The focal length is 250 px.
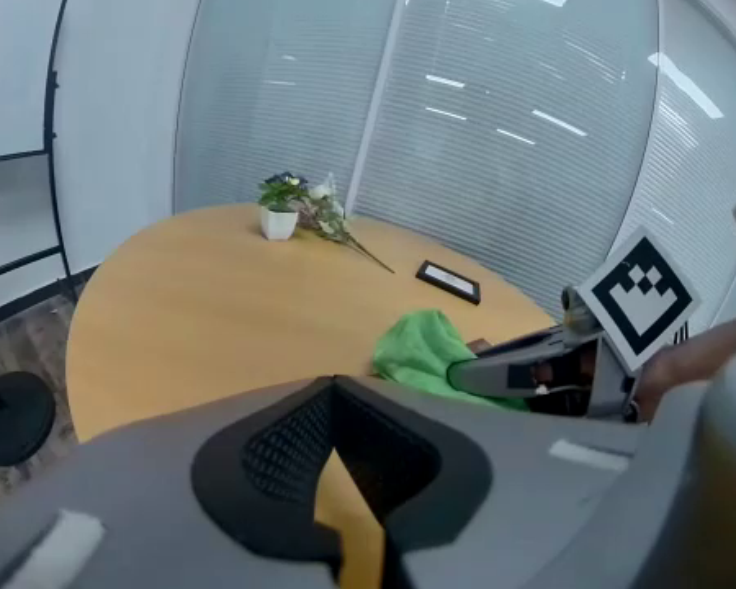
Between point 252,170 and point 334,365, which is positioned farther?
point 252,170

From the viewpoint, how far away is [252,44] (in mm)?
691

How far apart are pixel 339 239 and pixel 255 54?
1.005 m

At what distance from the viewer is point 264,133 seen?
34.49 inches

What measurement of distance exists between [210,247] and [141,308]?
0.194 meters

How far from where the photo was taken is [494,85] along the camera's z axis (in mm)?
658

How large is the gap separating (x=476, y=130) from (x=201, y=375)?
1021 millimetres

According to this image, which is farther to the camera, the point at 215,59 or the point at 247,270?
the point at 215,59

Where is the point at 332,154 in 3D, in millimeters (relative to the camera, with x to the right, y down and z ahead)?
(-131, -553, 873)

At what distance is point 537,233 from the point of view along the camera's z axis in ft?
2.819

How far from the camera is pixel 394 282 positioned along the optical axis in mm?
505

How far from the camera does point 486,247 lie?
926 mm

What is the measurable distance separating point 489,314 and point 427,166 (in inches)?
24.15

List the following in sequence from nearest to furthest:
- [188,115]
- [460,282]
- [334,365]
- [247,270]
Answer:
1. [334,365]
2. [247,270]
3. [460,282]
4. [188,115]

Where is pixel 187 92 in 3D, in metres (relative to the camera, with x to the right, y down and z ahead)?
(-0.931, -1.046, 0.823)

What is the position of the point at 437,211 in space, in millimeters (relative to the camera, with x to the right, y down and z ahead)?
(272, -311, 907)

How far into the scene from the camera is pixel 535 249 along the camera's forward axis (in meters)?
0.887

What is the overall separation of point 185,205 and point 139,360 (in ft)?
4.487

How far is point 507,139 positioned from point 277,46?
1.017 meters

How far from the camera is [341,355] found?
0.291m

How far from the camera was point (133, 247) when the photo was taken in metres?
0.304

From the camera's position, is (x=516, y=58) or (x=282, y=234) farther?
(x=516, y=58)

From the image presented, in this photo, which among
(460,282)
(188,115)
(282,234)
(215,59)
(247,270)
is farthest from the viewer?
(188,115)
